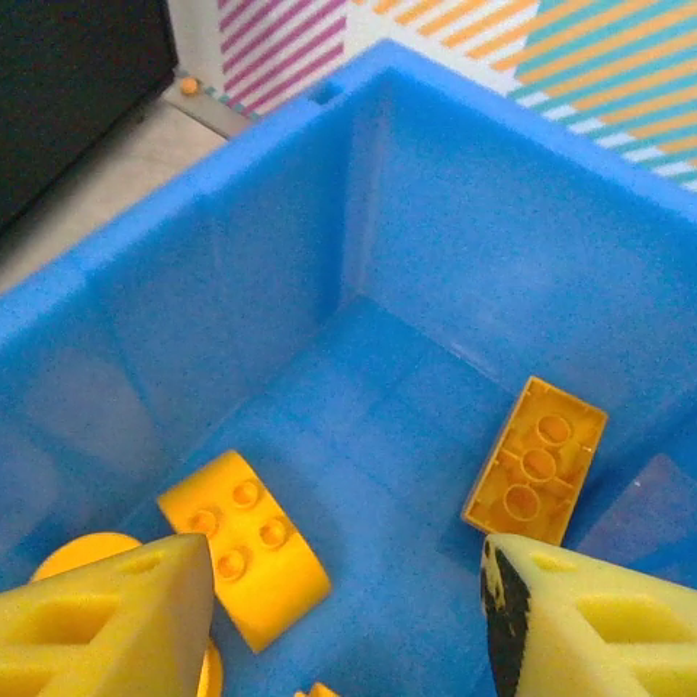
is the yellow lego at pixel (530, 479) sitting to the left of the fingers? Answer yes or no. -> no
Which horizontal direction does the blue bin at pixel (334, 304) take toward the yellow lego at pixel (530, 479) in this image, right or left? -> right
Assess: does a 0.14 m forward motion of the gripper leave the fingertips short of the yellow lego at pixel (530, 479)? Answer yes or no. -> no
Please state whether the blue bin at pixel (334, 304) is down or up from the yellow lego at pixel (530, 479) in the image frame. -> up
